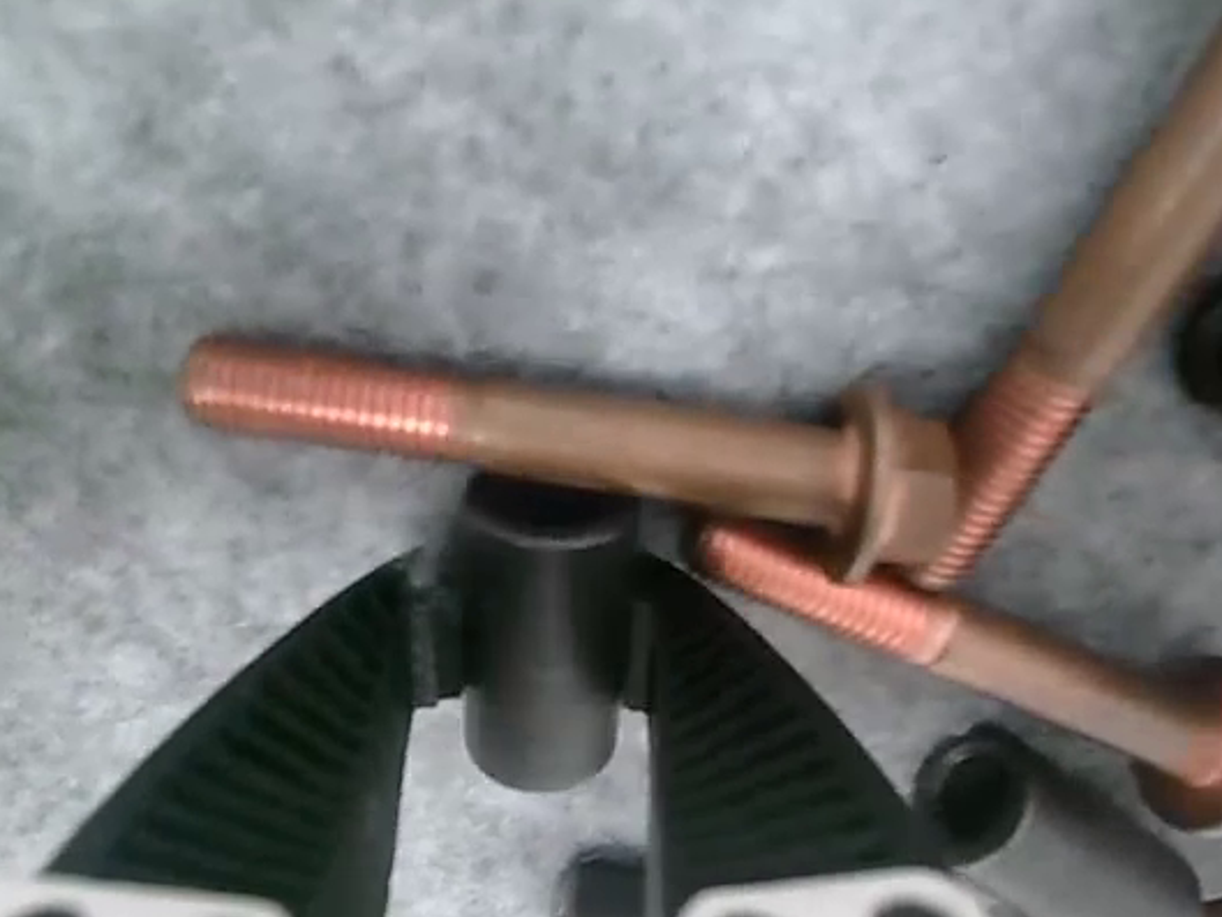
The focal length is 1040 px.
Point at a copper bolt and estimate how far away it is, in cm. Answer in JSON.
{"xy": [874, 479], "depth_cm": 10.8}
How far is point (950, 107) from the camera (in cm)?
9.5
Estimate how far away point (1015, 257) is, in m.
0.102
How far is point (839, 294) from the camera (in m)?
0.104
